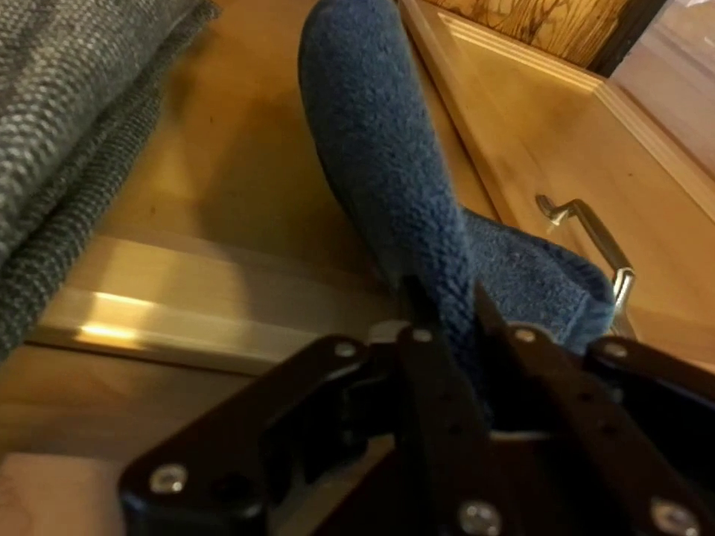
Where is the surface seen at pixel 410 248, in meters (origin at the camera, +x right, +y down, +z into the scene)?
(0.015, -0.006, 0.157)

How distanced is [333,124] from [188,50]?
217 mm

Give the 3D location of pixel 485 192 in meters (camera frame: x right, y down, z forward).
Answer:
(0.088, -0.052, 0.378)

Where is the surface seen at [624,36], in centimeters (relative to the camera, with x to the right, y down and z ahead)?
(40.4, -35.2, 84.0)

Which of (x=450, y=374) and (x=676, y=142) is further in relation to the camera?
(x=676, y=142)

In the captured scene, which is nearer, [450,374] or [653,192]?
[450,374]

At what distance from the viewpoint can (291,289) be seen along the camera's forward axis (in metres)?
0.20

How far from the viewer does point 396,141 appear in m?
0.16

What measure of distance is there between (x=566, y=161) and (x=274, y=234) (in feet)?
1.10

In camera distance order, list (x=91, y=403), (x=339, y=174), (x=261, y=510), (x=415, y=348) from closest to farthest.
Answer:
(x=261, y=510) → (x=415, y=348) → (x=91, y=403) → (x=339, y=174)

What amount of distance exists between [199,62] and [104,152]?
172 millimetres

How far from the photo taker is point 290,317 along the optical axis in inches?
7.53

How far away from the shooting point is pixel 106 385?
16.0 cm

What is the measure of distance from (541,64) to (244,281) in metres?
0.64

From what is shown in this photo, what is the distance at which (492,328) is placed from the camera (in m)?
0.14

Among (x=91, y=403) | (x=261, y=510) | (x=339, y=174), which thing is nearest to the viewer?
(x=261, y=510)

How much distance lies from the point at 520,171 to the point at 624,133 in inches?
11.89

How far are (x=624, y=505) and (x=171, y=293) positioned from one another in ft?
0.47

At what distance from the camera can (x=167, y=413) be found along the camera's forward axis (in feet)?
0.53

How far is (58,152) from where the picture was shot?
0.405 feet

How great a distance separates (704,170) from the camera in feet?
2.03

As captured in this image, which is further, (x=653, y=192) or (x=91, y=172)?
(x=653, y=192)

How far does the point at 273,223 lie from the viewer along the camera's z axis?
249 mm
